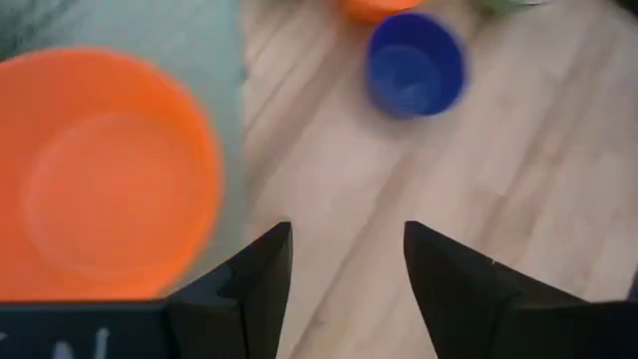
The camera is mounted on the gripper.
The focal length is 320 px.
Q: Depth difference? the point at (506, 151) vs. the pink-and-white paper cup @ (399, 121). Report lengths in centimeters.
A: pink-and-white paper cup not found
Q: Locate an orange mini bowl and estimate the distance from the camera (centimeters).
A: (100, 179), 17.5 cm
